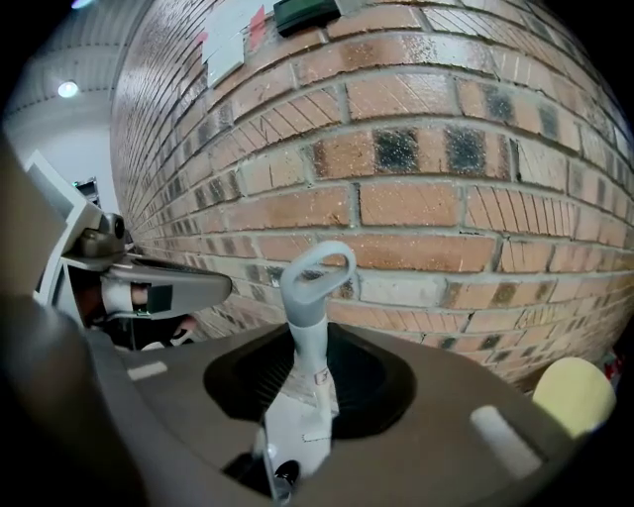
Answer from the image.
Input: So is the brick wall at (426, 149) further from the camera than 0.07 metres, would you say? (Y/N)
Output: Y
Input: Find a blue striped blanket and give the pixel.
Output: I can't spot any blue striped blanket.
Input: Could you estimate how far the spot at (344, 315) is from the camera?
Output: about 0.252 metres
